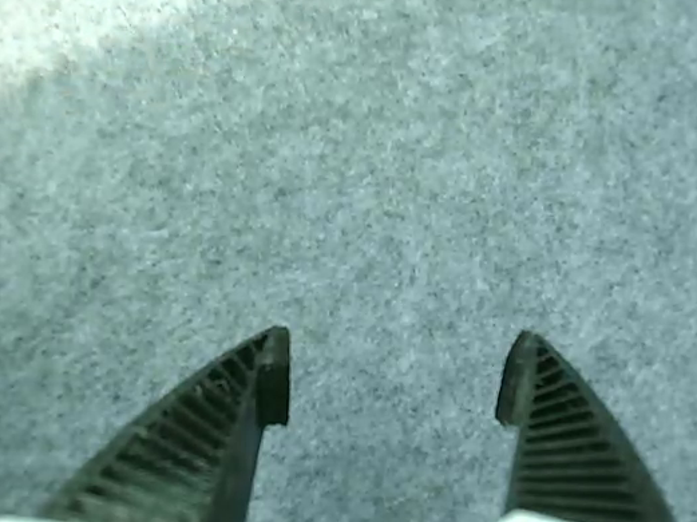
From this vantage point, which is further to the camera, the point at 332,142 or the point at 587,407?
the point at 332,142

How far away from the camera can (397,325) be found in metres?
0.151

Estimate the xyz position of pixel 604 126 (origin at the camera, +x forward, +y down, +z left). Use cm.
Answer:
(17.4, -3.9, -7.3)

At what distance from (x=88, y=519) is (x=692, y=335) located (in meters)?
0.153

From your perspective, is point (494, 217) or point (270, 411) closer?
point (270, 411)

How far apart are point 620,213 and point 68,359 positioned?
14.6cm

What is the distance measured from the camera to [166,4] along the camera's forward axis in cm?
15.6

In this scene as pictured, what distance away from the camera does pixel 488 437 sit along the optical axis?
0.491 ft

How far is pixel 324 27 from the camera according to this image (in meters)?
0.164

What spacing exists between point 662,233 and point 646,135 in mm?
29

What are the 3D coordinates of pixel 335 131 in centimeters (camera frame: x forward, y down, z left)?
(15.8, -3.4, 0.4)

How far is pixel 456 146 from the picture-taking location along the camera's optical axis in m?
0.164

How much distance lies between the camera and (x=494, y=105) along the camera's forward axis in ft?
0.553

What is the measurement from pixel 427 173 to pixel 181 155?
0.064 metres

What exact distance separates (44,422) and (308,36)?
115 mm

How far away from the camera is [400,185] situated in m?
0.159

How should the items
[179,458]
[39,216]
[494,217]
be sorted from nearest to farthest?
[179,458]
[39,216]
[494,217]

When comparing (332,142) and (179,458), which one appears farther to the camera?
(332,142)

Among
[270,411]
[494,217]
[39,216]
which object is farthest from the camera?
[494,217]

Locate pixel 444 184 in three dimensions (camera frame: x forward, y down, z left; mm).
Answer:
(161, -21, -26)

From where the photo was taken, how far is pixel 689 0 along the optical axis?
0.621 ft

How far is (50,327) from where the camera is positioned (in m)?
0.136

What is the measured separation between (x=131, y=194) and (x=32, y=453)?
61mm
